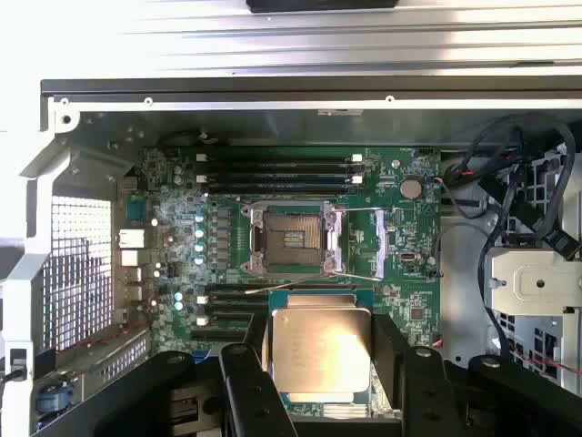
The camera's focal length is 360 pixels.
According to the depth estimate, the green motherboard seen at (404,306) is 348 mm from the camera.
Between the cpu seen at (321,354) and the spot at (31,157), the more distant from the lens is the spot at (31,157).
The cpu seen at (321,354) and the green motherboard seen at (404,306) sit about 234 mm from each other.
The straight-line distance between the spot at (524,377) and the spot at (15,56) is 523 mm.
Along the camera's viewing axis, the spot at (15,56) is 392 mm out.
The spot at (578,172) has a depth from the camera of 263 mm.
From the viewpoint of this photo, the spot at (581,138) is 268 mm away.
